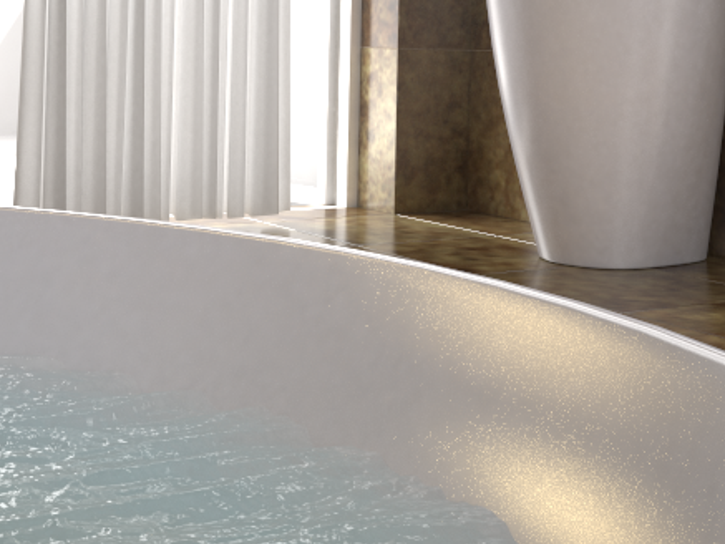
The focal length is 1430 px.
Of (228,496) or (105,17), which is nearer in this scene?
(228,496)

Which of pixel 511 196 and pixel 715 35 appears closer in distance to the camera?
pixel 715 35

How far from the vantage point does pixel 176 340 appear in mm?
1290

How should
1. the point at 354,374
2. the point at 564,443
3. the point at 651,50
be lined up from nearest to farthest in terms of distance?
the point at 564,443, the point at 354,374, the point at 651,50

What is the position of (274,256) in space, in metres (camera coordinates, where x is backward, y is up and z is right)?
(-1.28, 0.01, -0.08)

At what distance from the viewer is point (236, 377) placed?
124cm

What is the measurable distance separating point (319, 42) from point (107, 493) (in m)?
2.35

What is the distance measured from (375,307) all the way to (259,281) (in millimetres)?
137

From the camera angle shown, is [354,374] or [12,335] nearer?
[354,374]

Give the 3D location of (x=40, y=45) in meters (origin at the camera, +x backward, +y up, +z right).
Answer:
(-2.54, 0.40, -0.58)

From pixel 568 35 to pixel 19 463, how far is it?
1.55 meters

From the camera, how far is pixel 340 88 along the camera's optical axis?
3.22 m

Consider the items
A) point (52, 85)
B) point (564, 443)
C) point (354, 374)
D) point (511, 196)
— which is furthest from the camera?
point (511, 196)

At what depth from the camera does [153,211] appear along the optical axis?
2731 millimetres

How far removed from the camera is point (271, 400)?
3.96 feet

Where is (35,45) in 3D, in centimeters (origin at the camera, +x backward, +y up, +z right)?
(-254, 40, -59)

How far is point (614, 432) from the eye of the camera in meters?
0.93

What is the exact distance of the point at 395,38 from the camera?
3.08 meters

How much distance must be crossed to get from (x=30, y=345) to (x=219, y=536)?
0.48m

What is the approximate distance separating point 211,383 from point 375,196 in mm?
1963

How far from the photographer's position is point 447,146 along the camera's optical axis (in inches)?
126

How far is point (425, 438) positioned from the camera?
3.54 ft

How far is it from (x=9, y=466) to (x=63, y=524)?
123 millimetres
